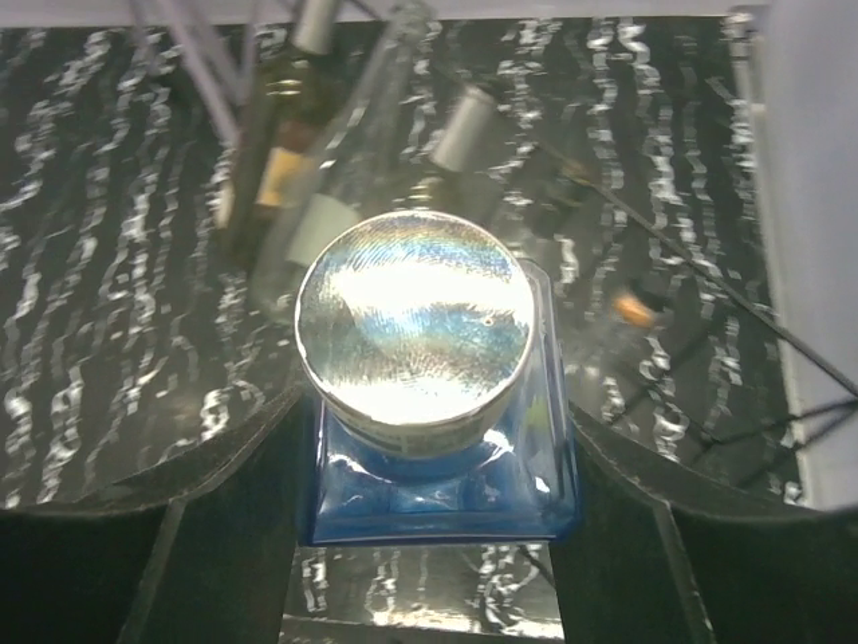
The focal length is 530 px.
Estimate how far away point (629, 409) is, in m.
0.50
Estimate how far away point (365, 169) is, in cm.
42.8
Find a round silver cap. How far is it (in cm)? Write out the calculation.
Location: (416, 309)
Opposite edges: (358, 436), (466, 220)
Size in the image = √((466 − 358)² + (436 − 220)²) = 241 px
Real size ≈ 4.9 cm
Distance from the camera = focal length × real size ÷ size in the image = 530 × 4.9 ÷ 241 = 10.8 cm
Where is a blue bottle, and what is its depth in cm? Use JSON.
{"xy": [426, 338], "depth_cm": 10.1}
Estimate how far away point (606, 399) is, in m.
0.51
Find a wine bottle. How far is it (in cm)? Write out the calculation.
Location: (296, 93)
Opposite edges: (245, 109), (310, 144)
Size in the image = √((310 − 245)² + (144 − 109)²) = 74 px
Real size ≈ 6.4 cm
Distance from the camera = focal length × real size ÷ size in the image = 530 × 6.4 ÷ 74 = 45.8 cm
